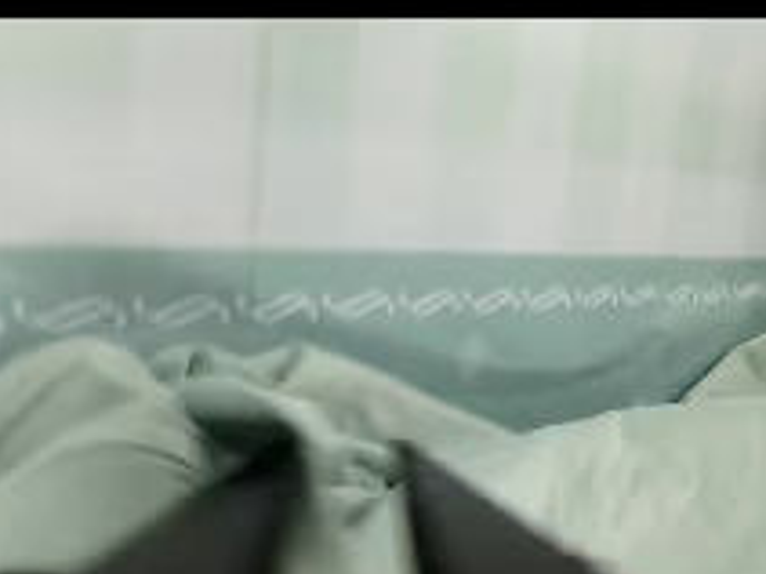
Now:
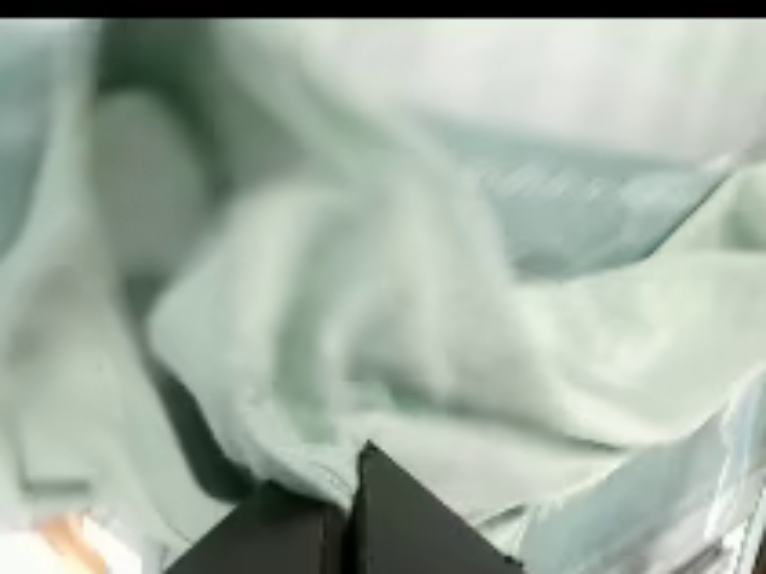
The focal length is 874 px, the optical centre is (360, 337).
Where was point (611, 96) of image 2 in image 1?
[604, 191]
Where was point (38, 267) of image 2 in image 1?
out of view
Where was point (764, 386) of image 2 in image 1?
out of view
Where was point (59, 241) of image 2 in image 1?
out of view
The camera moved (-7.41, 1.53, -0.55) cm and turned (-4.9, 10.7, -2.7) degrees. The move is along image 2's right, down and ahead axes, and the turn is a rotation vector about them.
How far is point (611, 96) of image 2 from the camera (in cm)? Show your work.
In image 1: (604, 191)
Lens distortion: small
With the camera's turn undone = (604, 191) rotated by (4.9, -10.7, 2.7) degrees = (446, 127)
Disparity in x = 446 - 611 = -165 px
Pixels from centre = 446 - 360 = 86 px
Depth = (focal length · move right - pixels from centre · move ahead) / disparity = (874 · (-7.41) - 86 · (-0.55)) / (-165) = (-6476.34 - (-47.3)) / (-165) = -6429.04 / (-165) = 39.0 cm
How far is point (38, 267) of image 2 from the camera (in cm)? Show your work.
In image 1: out of view, so can't triangulate
Depth ≈ 20.4 cm
